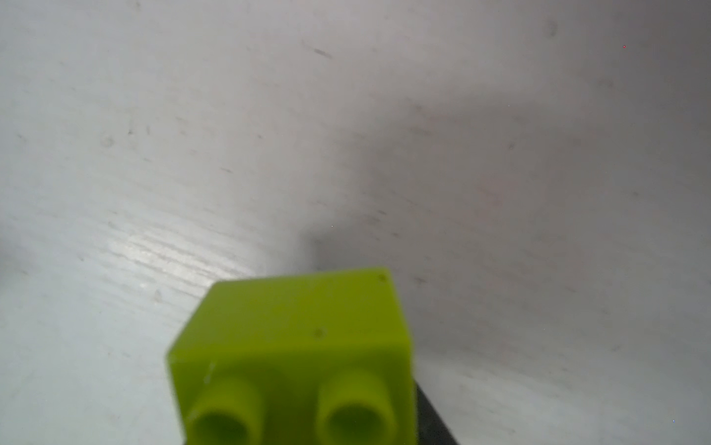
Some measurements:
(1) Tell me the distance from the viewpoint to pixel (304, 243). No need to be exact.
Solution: approximately 10 cm
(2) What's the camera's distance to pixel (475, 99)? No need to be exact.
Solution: approximately 9 cm
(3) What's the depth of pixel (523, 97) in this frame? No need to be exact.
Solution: approximately 9 cm
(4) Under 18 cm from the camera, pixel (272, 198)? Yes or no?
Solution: yes
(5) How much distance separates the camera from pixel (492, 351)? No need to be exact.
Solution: approximately 12 cm
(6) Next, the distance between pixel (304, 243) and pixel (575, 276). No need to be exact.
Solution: approximately 8 cm
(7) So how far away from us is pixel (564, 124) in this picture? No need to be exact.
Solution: approximately 10 cm
